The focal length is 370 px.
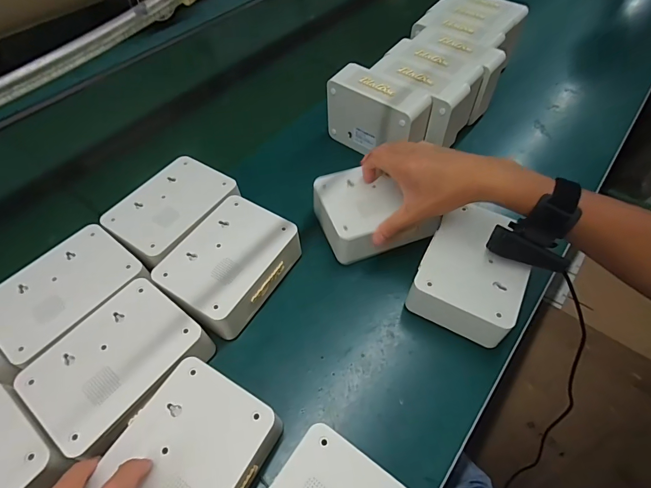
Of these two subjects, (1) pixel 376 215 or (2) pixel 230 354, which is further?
(1) pixel 376 215

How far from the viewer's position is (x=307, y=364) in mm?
390

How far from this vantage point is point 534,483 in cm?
73.0

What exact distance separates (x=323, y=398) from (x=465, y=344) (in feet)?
0.527

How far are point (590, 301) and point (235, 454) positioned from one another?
918 mm

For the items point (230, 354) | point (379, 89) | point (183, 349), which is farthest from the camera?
point (379, 89)

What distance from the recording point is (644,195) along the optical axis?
104.2cm

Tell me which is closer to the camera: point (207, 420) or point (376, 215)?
point (207, 420)

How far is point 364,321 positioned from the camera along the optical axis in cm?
41.3

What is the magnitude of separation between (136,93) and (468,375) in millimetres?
789

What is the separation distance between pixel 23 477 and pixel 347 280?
0.331 m

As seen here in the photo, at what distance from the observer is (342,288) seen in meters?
0.435

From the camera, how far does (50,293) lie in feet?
1.233

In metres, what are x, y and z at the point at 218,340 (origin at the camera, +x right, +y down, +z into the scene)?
(-0.114, 0.104, 0.395)

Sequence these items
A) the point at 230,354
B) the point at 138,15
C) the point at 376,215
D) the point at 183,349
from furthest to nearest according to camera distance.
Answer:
the point at 376,215 → the point at 230,354 → the point at 183,349 → the point at 138,15

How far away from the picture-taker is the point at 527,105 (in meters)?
1.043

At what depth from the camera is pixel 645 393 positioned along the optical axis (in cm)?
64.0

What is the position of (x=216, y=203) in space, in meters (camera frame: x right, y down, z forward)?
(-0.132, -0.049, 0.445)

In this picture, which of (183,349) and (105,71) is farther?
(105,71)

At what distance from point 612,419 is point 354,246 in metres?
0.615

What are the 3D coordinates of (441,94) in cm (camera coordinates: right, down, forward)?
(15.2, -19.5, 48.1)

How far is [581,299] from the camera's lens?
90.2 cm

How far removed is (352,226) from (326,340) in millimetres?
132
